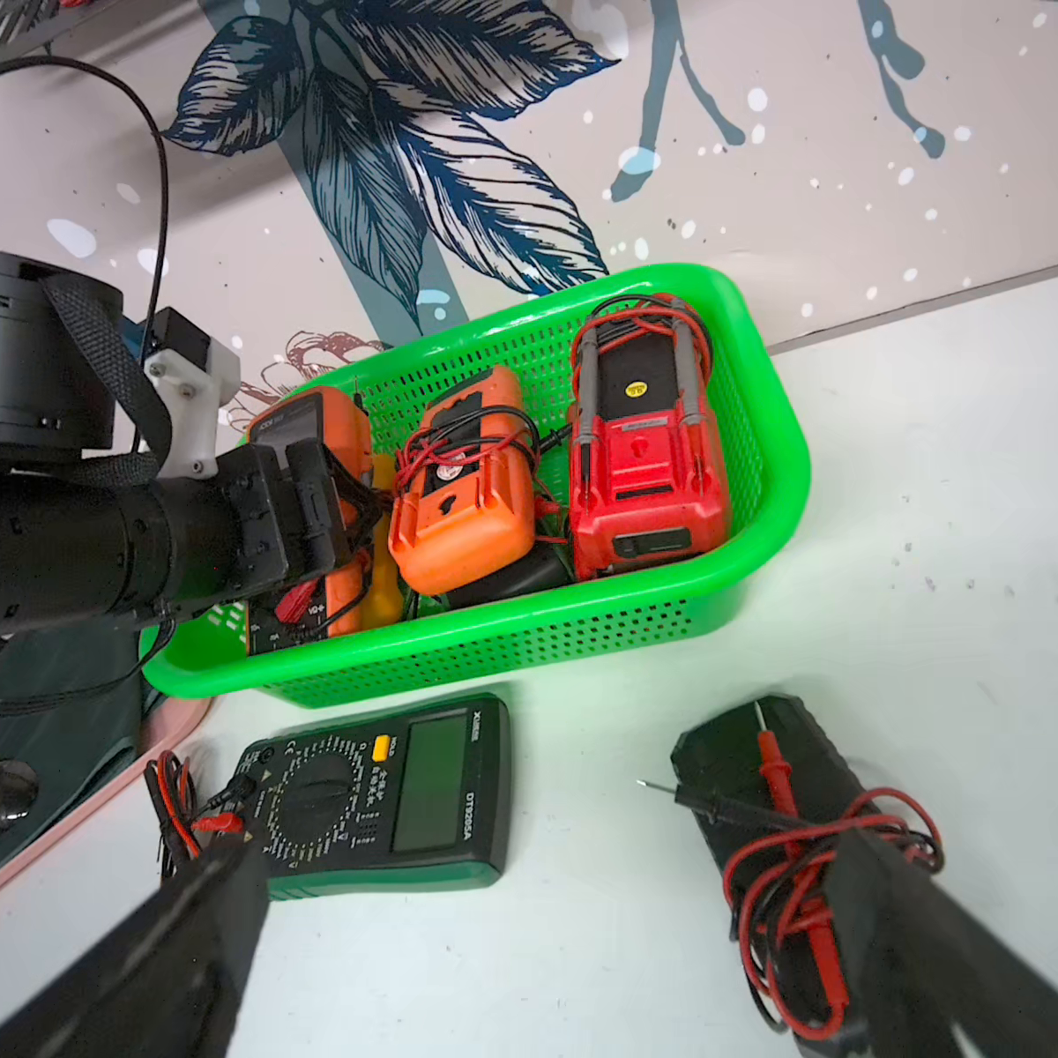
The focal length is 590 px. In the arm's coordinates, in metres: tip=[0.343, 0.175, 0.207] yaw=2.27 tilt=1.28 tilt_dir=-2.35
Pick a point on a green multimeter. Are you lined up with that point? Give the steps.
Green multimeter: at (378, 796)
Spot straight below the gripper: (701, 1047)
Error right in the picture ~ -0.144 m
Error up in the picture ~ 0.095 m
Picture right, in the arm's axes = (cos(yaw), sin(yaw)) = (cos(2.27), sin(2.27)) = (-0.644, 0.765)
Picture up, in the arm's axes = (-sin(yaw), cos(yaw)) = (-0.765, -0.644)
Move = error right * picture right + error up * picture up = -0.144 * (-0.644, 0.765) + 0.095 * (-0.765, -0.644) = (0.020, -0.171) m
Goal = tip + move = (0.343, 0.175) + (0.020, -0.171) = (0.363, 0.004) m
Distance to move = sqrt(0.020**2 + (-0.171)**2) = 0.172 m
Lined up (within 0.02 m)? 0.172 >= 0.02, so no
